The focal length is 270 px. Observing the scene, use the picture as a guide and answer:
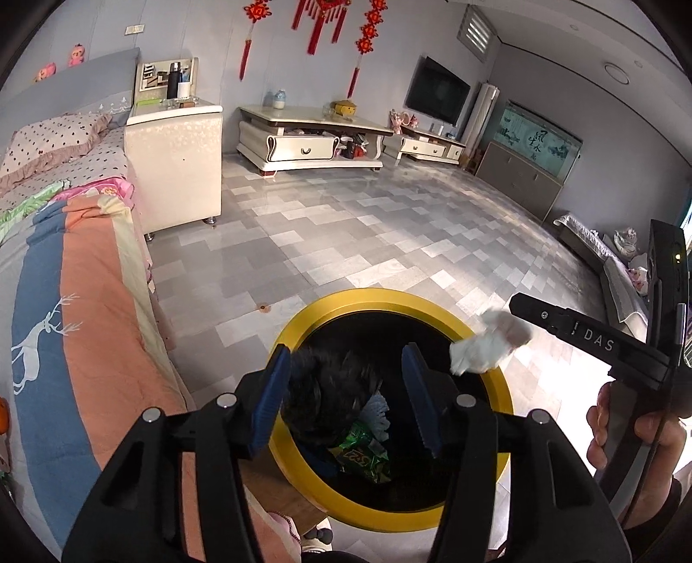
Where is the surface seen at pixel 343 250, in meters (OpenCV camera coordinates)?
(-0.020, -0.154, 1.337)

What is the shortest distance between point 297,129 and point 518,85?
4433mm

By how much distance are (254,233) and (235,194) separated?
476 mm

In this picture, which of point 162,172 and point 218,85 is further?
point 218,85

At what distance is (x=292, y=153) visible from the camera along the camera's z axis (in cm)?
179.0

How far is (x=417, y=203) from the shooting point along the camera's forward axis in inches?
83.85

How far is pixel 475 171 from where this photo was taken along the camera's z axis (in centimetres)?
419.5

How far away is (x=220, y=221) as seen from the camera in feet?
4.16

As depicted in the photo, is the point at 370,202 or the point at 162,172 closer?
the point at 162,172

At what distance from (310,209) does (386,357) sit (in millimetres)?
1353

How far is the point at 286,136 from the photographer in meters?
1.67

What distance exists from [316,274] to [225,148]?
174.5 centimetres

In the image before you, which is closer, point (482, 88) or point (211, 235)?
point (211, 235)

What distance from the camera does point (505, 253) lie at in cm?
192.3

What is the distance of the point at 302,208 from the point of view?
155.2 centimetres

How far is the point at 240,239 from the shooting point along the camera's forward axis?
119.9 cm

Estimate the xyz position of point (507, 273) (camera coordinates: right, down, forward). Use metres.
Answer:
(1.152, -0.059, 1.669)
